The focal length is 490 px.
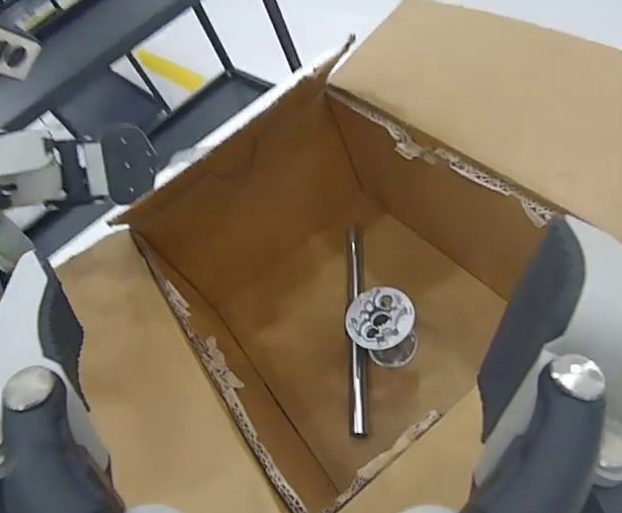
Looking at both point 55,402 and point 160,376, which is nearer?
point 55,402

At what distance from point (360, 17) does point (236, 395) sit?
200.7 cm

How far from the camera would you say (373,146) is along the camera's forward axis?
462 millimetres

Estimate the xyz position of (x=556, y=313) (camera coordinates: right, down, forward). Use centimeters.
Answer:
(4.1, 1.0, 8.3)

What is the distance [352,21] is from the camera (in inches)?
78.25

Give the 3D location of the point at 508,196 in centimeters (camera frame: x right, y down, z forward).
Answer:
(13.3, -3.8, 32.9)

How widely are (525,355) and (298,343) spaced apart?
1.353 feet

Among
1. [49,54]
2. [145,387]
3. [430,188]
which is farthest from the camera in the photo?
[49,54]

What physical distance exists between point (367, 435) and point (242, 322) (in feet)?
0.581

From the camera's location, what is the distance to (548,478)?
2.60 inches

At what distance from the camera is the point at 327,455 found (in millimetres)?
420

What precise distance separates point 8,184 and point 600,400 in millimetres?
356

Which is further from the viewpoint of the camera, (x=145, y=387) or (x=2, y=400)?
(x=145, y=387)

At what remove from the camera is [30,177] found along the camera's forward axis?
0.338 metres

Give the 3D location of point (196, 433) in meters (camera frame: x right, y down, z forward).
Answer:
(-0.066, 0.102, 0.293)

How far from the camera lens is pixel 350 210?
0.566 meters

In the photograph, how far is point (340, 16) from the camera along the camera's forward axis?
2.056 metres

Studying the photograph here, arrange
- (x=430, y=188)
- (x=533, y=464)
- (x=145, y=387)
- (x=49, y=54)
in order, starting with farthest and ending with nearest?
(x=49, y=54)
(x=430, y=188)
(x=145, y=387)
(x=533, y=464)

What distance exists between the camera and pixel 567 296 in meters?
0.082

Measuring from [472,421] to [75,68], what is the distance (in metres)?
0.771

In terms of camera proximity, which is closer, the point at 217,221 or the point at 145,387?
the point at 145,387

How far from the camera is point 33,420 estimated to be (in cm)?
7.6

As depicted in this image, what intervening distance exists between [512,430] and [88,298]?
0.370 metres
